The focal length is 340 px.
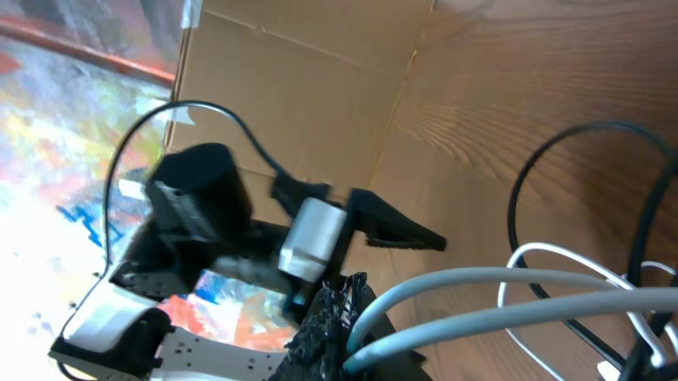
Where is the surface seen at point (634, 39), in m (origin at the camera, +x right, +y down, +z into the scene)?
(0.267, -0.133, 0.305)

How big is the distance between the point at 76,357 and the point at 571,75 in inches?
25.01

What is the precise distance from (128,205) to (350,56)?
30.79 inches

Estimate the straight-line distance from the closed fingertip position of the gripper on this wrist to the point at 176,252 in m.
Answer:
0.244

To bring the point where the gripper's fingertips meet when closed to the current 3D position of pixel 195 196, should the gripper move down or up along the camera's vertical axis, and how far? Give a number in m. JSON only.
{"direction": "up", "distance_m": 0.029}

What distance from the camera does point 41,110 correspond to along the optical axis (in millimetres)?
908

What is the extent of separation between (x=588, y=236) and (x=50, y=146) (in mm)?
1213

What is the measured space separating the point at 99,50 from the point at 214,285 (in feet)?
2.475

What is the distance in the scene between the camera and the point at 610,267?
10.53 inches

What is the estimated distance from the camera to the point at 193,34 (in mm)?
881

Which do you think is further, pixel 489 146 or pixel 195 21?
pixel 195 21

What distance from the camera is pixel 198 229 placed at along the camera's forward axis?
26.8 cm

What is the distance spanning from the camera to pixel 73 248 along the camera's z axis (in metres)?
1.054

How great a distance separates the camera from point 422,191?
2.149 ft

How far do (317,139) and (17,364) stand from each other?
50.03 inches

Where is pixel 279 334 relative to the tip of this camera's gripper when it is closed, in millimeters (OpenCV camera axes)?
(-203, 490, 1133)

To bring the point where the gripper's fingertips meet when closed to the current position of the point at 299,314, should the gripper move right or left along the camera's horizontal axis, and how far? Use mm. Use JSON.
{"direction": "left", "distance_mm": 26}

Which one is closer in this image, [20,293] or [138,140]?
[138,140]

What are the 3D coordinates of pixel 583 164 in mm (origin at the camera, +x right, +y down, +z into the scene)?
(231, -23, 319)

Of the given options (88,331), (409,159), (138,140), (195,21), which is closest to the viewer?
(88,331)

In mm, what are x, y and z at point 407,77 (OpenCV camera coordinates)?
(200, -311, 961)

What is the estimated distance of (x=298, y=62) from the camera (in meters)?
0.927

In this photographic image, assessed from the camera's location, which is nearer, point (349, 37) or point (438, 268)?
point (438, 268)

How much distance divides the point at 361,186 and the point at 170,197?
2.735 feet

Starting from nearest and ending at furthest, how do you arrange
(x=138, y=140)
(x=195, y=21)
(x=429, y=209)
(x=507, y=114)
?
1. (x=507, y=114)
2. (x=429, y=209)
3. (x=195, y=21)
4. (x=138, y=140)

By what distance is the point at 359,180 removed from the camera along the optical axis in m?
1.057

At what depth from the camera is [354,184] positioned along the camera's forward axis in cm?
105.8
